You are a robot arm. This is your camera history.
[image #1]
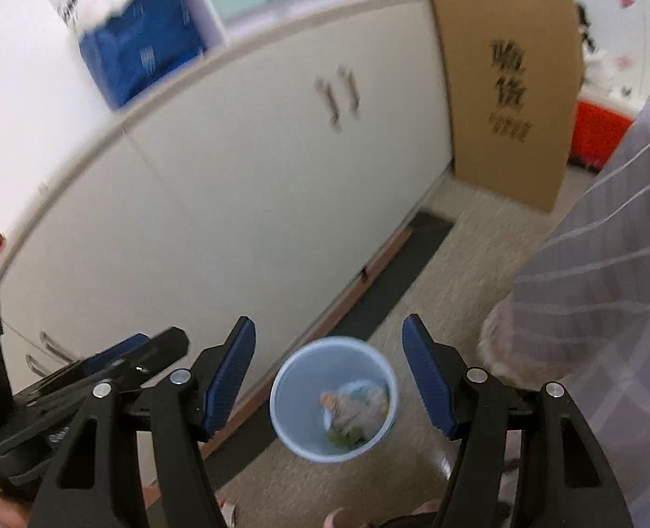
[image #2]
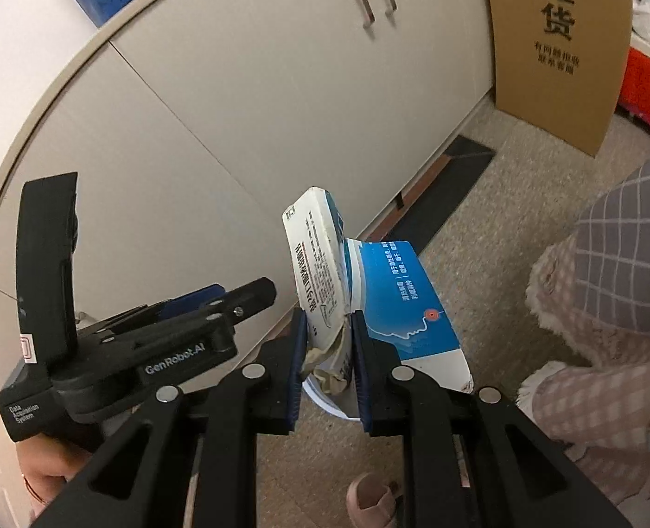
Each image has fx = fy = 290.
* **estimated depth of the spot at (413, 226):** 77.0 centimeters
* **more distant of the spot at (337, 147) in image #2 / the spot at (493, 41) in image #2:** The spot at (493, 41) in image #2
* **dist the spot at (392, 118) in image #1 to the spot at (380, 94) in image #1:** 8.9 centimeters
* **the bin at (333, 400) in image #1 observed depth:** 67.4 centimeters
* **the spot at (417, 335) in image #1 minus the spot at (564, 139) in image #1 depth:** -48.0 centimeters
